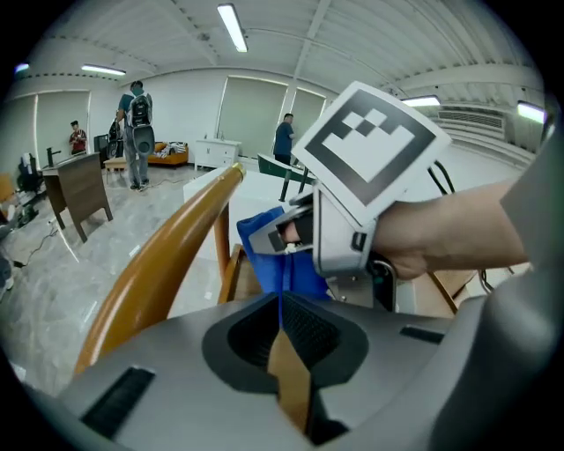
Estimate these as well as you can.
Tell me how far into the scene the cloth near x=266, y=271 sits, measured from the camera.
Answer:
5.7 inches
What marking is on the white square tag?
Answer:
a black-and-white fiducial pattern
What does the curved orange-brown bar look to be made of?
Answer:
It looks like it's made of smooth, varnished wood.
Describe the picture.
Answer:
A fisheye view from a gripper shows a hand working another gripper that holds blue fabric near a wooden chair, with people and furniture in a bright room behind.
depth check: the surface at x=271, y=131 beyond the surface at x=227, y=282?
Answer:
Yep
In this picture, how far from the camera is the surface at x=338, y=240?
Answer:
3.4 inches
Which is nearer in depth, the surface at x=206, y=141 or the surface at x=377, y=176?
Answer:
The surface at x=377, y=176
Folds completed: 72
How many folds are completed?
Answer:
72 folds have been completed.
